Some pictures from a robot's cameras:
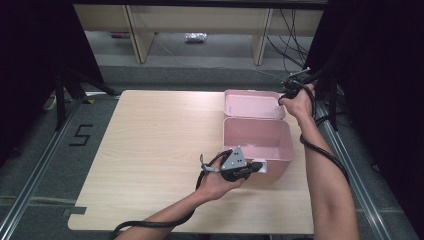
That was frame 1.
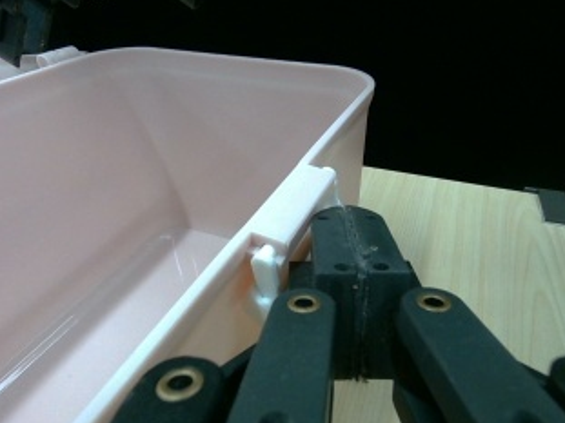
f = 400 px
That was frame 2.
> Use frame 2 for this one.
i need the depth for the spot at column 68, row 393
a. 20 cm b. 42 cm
a
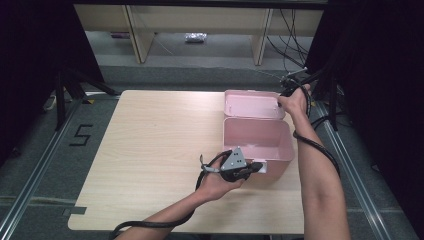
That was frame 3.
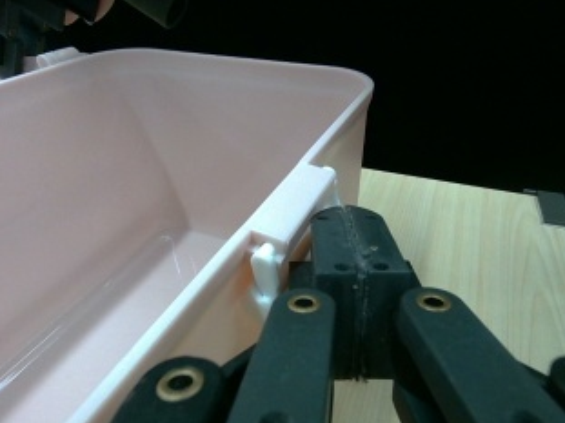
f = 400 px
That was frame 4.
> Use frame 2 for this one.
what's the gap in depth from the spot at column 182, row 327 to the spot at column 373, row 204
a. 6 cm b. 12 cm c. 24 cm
c
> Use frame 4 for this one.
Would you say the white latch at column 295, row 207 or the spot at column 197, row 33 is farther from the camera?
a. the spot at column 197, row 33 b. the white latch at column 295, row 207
a
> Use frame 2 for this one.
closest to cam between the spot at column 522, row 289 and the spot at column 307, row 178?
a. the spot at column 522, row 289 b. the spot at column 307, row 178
b
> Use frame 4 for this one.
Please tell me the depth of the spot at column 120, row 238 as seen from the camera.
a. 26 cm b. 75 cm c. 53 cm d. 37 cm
a
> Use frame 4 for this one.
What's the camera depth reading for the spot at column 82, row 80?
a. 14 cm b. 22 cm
b
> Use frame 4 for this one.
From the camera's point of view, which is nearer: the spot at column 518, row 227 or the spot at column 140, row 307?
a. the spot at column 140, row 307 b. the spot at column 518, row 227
a
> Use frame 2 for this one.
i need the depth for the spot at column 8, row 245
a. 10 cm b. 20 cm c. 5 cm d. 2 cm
b
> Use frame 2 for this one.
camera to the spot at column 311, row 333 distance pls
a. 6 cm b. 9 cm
a
